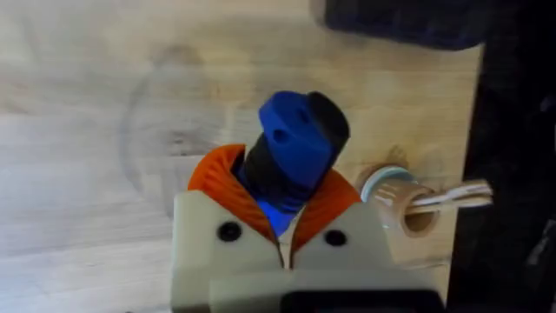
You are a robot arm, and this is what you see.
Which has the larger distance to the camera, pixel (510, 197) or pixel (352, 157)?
Pixel (510, 197).

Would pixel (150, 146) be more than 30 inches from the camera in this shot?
No.

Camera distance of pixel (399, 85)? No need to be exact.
15 inches.

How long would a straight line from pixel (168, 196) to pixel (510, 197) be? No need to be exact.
77 inches.

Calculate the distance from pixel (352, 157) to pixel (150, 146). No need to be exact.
9 inches.

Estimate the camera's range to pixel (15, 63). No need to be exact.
11 inches.

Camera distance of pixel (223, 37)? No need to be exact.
13 inches.

